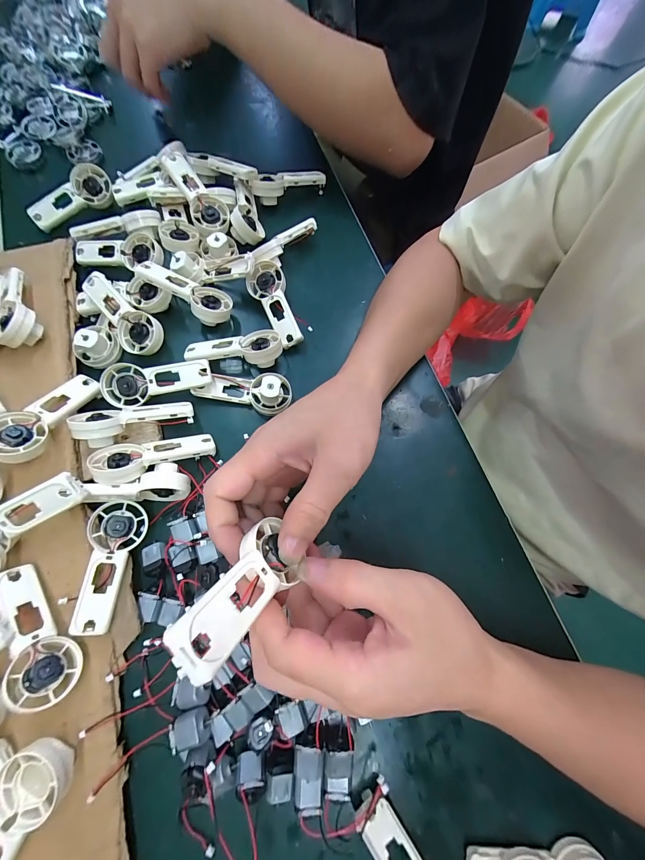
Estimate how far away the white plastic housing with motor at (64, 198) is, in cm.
35.3
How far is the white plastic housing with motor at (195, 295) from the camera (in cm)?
32.0
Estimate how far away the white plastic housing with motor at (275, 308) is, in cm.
33.9
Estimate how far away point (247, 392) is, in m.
0.297
